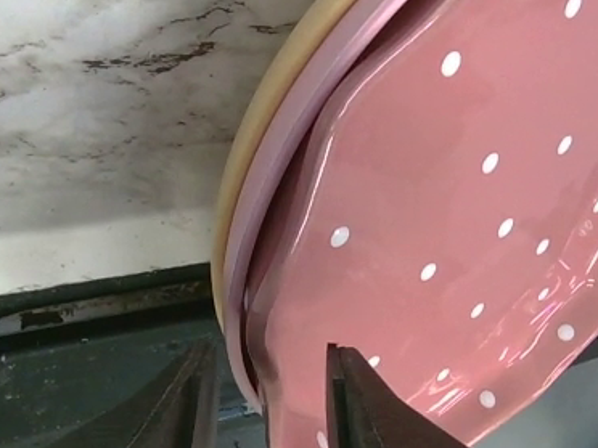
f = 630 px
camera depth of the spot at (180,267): 19.7cm
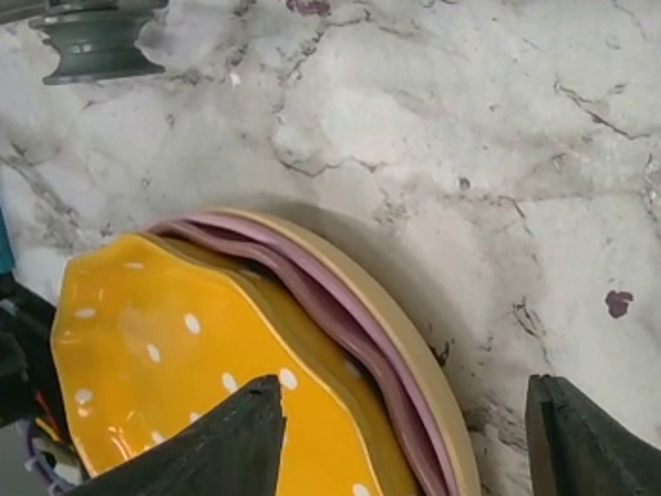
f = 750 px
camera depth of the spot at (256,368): 26.2cm
